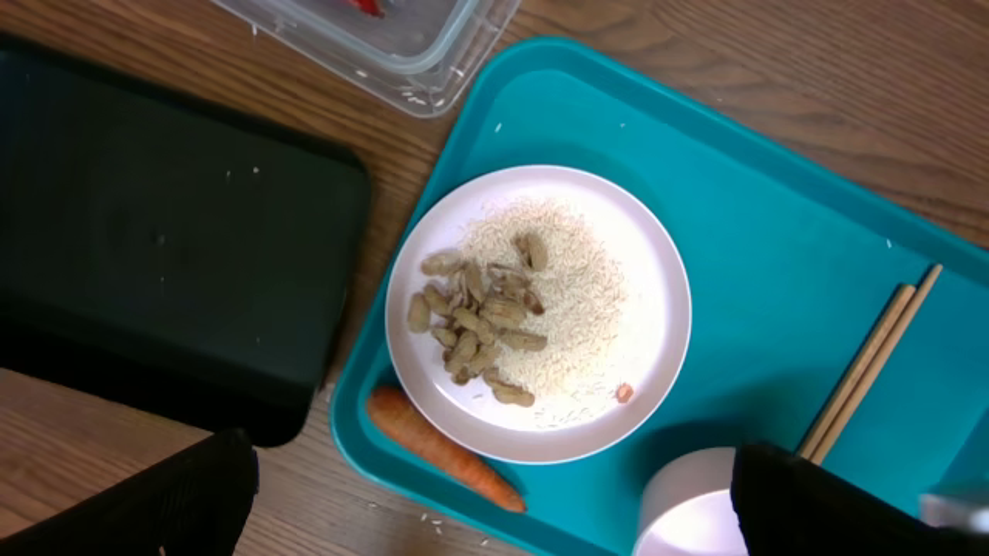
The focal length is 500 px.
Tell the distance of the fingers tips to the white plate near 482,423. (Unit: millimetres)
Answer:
Roughly 243 mm.
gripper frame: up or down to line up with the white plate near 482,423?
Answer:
Shift down.
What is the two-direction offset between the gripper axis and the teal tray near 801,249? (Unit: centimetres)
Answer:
You'd move 19.5 cm right and 5.1 cm down.
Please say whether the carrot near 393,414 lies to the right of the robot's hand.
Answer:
no
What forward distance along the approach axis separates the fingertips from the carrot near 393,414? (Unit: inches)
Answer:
6.8 in or so.
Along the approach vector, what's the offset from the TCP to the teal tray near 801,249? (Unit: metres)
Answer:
Estimated 0.224 m.
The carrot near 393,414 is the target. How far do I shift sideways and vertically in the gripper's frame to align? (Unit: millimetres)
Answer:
Move 63 mm left and 141 mm down.
